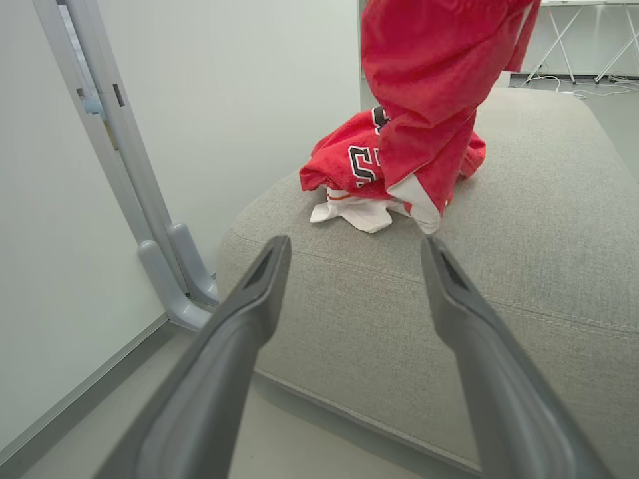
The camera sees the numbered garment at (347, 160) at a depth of 0.345 meters.
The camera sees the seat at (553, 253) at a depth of 0.283 meters.
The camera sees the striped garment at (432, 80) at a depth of 0.207 meters.
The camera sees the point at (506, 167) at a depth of 0.414 meters.
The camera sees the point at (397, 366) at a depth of 0.323 meters.
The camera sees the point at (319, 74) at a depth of 0.981 meters.
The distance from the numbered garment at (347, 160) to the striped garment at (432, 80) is 0.146 meters.
